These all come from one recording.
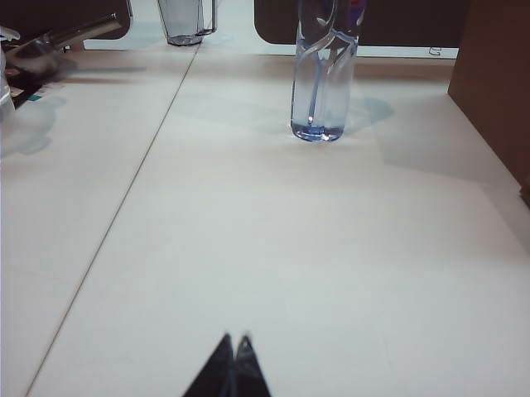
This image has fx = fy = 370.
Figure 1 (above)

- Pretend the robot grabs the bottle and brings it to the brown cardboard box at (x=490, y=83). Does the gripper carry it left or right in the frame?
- right
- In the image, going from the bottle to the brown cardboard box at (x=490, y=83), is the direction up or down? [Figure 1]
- down
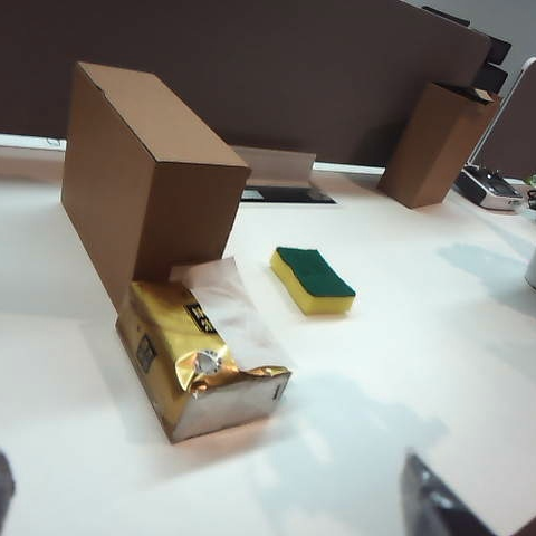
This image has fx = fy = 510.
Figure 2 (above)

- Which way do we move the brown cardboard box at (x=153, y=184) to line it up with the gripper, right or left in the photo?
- right
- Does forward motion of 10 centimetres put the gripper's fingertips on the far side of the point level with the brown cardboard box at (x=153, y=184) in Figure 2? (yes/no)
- no
